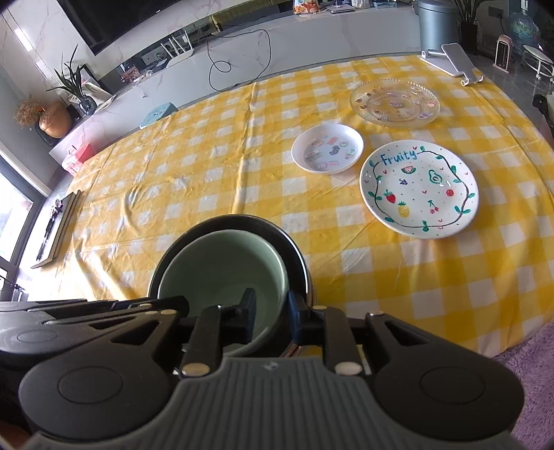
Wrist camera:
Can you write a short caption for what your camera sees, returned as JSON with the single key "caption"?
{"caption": "A black gripper at a pale green bowl inside a black bowl on a yellow checked tablecloth"}

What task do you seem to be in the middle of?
Stacking or unstacking bowls

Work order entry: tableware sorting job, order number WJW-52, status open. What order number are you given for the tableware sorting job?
WJW-52

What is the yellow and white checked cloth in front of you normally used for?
It is normally used to cover and protect a table.

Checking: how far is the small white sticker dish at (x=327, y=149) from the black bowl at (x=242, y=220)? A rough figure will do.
about 21 centimetres

